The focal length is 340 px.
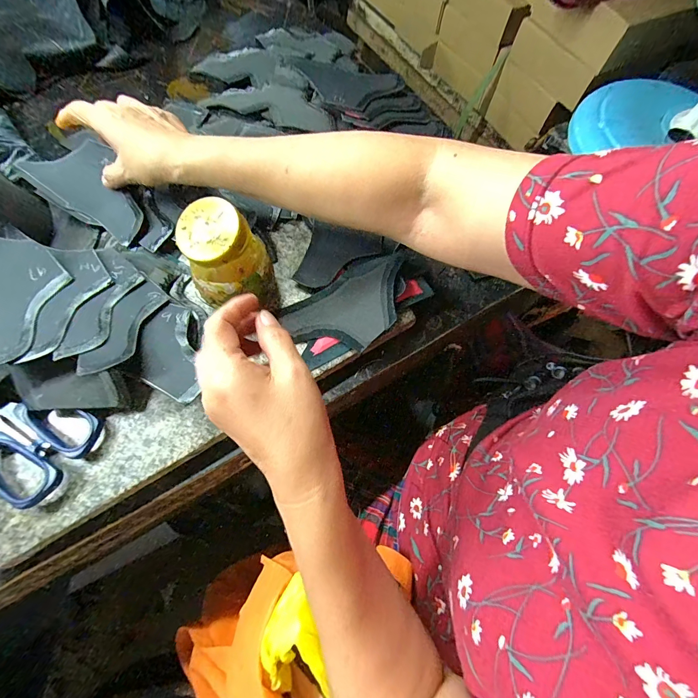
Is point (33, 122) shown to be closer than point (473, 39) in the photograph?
Yes

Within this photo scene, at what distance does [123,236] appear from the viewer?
371mm

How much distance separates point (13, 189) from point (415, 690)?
56.8 centimetres

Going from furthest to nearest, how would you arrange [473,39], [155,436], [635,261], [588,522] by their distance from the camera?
[473,39], [155,436], [588,522], [635,261]

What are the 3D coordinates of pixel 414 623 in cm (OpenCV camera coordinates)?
(4.8, 20.0, 25.1)

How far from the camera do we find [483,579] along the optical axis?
23.0cm

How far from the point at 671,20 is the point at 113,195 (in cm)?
96.1

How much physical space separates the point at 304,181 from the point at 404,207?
87 millimetres

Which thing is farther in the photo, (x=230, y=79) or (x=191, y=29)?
(x=191, y=29)

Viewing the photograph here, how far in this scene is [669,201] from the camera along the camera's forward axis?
6.37 inches

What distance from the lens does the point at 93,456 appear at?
0.970 ft

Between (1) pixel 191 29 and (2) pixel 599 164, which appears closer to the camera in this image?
(2) pixel 599 164

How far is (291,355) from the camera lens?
220mm

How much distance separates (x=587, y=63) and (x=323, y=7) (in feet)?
5.740

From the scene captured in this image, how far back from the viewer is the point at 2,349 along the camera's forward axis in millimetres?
280

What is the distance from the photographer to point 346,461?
49.2cm

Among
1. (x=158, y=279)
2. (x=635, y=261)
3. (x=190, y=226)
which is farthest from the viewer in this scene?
(x=158, y=279)

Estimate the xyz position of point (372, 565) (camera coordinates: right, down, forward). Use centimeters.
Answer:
(1.6, 15.1, 24.1)

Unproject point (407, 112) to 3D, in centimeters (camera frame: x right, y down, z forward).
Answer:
(7.9, -32.0, 46.5)

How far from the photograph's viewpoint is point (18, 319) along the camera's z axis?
29.2cm

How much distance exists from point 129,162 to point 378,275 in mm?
258

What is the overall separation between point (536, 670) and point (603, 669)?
0.099 ft

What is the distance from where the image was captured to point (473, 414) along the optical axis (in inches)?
17.00
